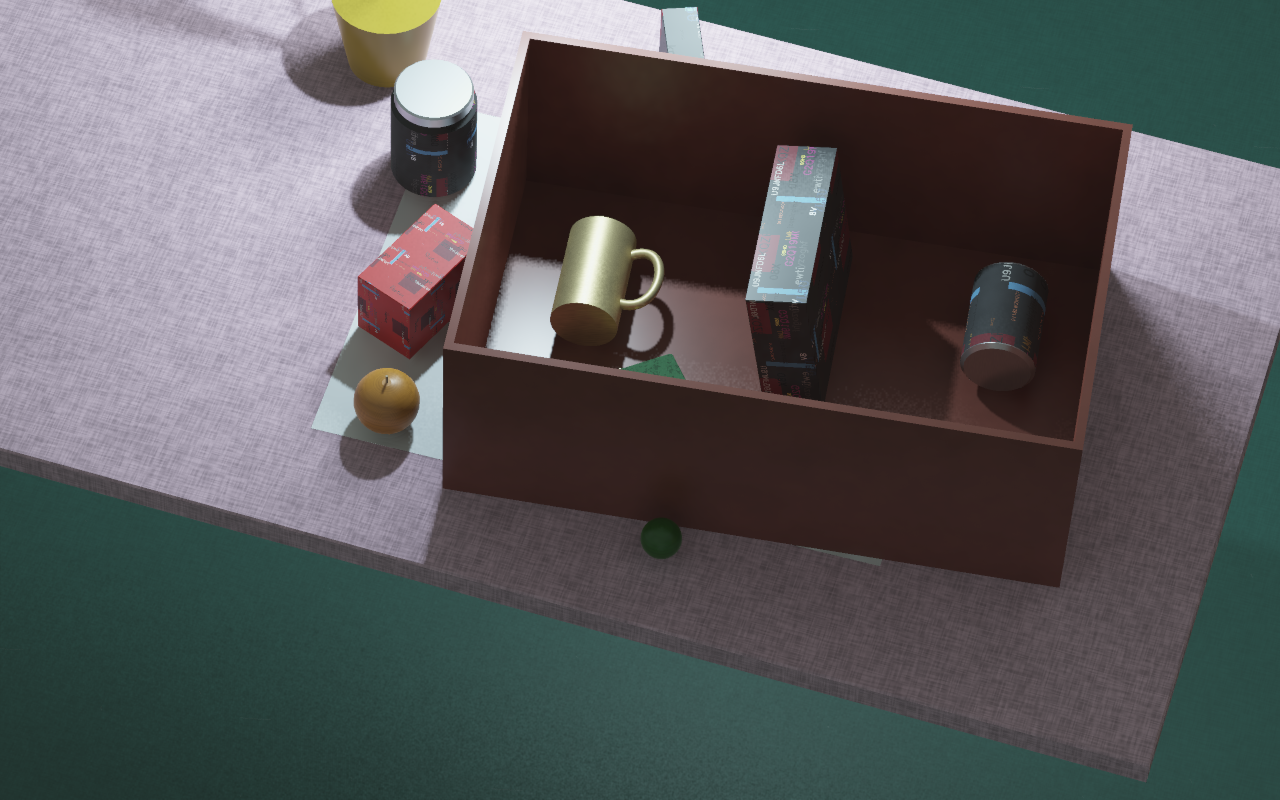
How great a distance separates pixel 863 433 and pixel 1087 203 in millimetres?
437

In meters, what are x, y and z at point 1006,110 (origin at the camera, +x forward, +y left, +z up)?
(5.041, -0.355, 0.280)

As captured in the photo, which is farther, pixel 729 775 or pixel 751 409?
pixel 729 775

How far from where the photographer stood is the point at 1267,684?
19.658 ft

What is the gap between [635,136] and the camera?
5.166m

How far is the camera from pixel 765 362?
198.05 inches

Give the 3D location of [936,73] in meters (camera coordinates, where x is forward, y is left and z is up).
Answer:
(6.537, -0.372, 0.410)

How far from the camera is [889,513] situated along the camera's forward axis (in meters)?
4.924

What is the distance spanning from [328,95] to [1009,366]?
772mm

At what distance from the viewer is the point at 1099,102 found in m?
6.517

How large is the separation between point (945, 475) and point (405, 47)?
2.570ft

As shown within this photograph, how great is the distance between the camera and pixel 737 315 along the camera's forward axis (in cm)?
515.4

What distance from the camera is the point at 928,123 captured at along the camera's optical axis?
507.4 cm

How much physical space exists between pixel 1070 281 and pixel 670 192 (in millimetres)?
410

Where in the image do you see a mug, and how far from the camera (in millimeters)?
[598,281], 5090 millimeters

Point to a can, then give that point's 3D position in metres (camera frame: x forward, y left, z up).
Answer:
(1004, 326), at (5.062, -0.354, 0.071)

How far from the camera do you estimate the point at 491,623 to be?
600.7cm

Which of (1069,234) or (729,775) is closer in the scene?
(1069,234)

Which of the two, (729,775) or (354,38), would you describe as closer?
(354,38)
